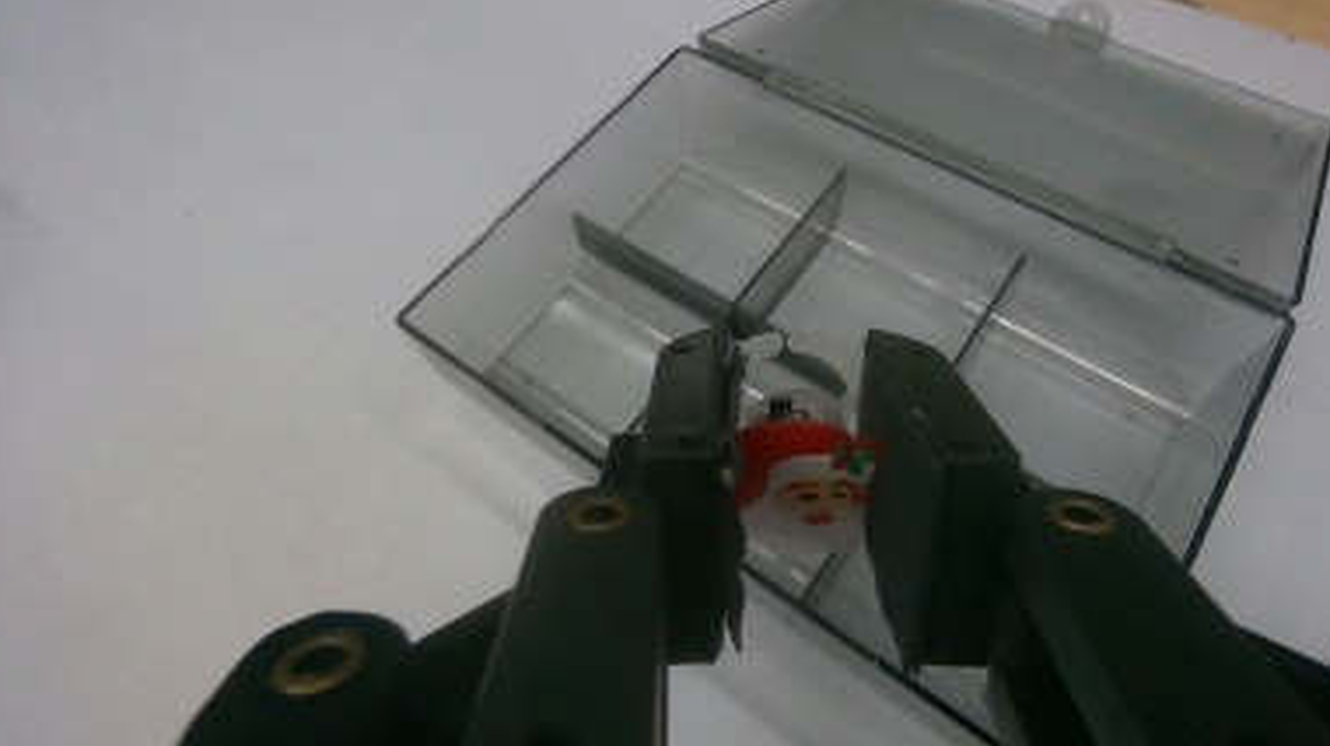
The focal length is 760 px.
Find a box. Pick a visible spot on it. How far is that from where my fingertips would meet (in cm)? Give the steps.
Where the fingertips would meet: at (780, 401), depth ≈ 11.2 cm
Box: at (915, 166), depth ≈ 21.9 cm
Forward = object depth - fingertip depth = 21.9 - 11.2 = 10.7 cm
Right of the fingertips ≈ 4.7 cm
Down from the fingertips ≈ -6.1 cm
Straight-line distance = √(forward² + right² + down²) = √(10.7² + 4.7² + (-6.1)²) = 13.2 cm
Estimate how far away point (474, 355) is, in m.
0.225
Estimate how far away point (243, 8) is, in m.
0.330
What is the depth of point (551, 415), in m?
0.226
